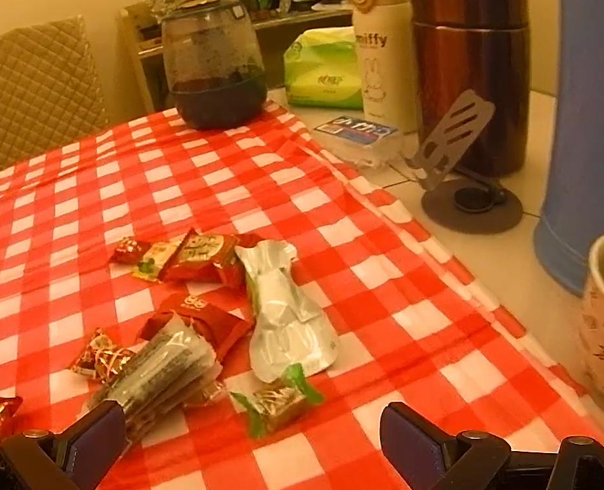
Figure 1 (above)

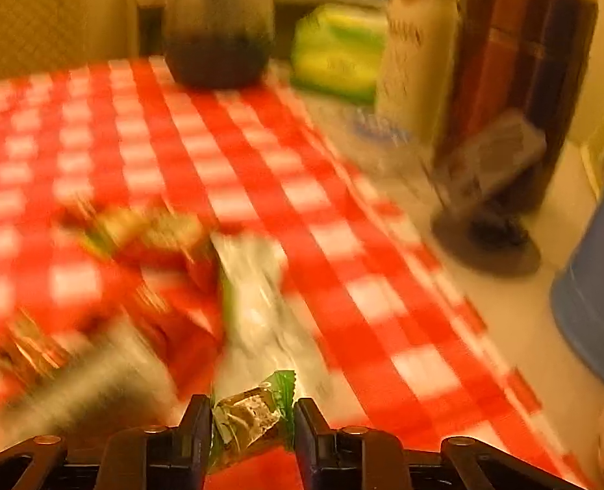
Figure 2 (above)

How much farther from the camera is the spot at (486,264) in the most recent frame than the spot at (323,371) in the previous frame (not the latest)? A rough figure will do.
56mm.

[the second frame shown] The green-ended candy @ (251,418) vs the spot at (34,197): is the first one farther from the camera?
No.

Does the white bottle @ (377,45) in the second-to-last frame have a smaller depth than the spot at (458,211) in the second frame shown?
No.

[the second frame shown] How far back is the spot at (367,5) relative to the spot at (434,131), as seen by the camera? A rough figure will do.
616mm.

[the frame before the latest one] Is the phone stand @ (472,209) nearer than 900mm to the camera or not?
Yes.

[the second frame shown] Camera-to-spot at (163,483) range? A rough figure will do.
82mm.

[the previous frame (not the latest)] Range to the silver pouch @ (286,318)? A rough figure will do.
284mm.

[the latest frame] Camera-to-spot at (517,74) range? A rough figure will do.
339mm.

